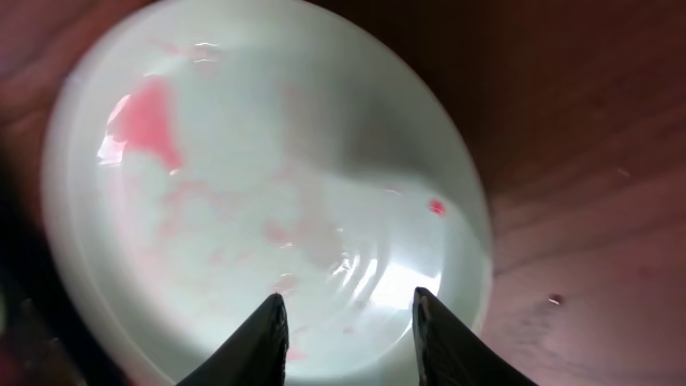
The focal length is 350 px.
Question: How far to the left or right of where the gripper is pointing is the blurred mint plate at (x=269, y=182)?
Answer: Left 3.0 centimetres.

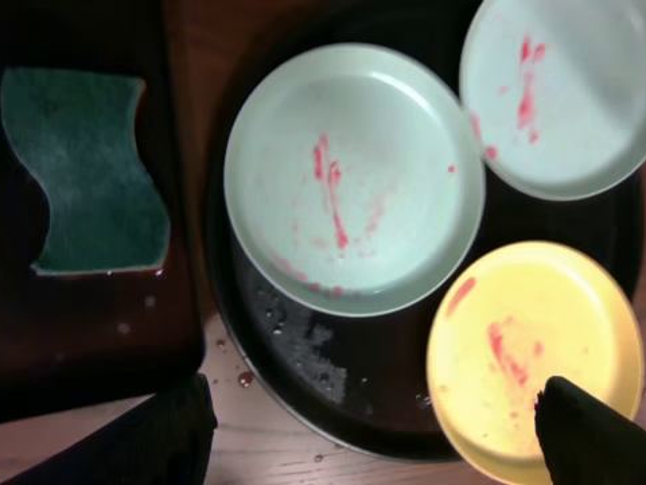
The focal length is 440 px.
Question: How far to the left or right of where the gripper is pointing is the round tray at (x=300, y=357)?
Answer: Left 5.3 centimetres.

